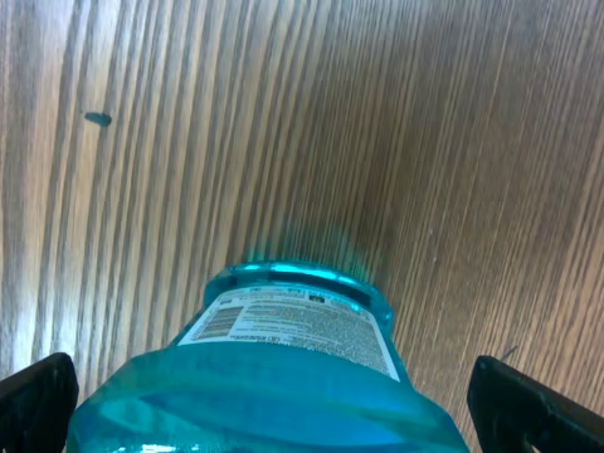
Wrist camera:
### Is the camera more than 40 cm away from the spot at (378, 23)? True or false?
False

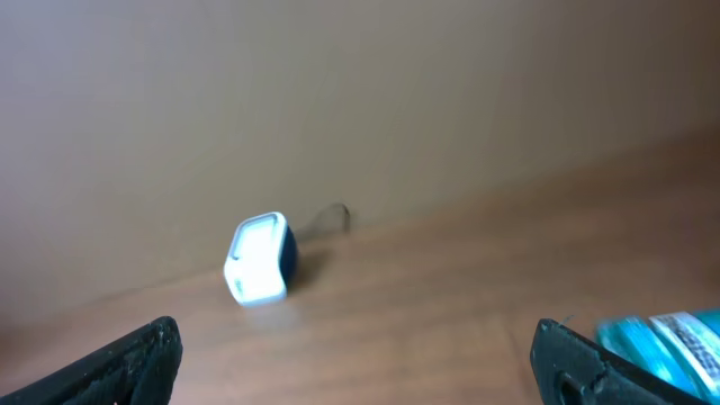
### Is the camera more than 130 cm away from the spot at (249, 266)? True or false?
False

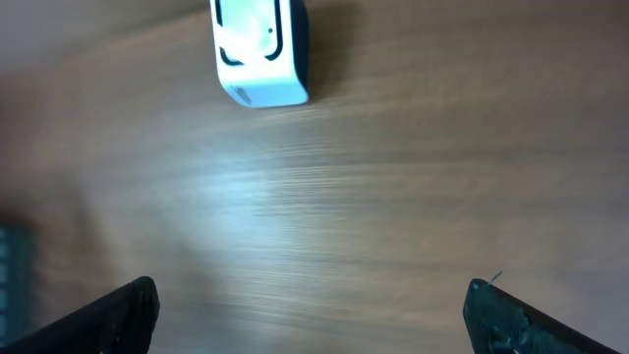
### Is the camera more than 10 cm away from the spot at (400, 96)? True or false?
True

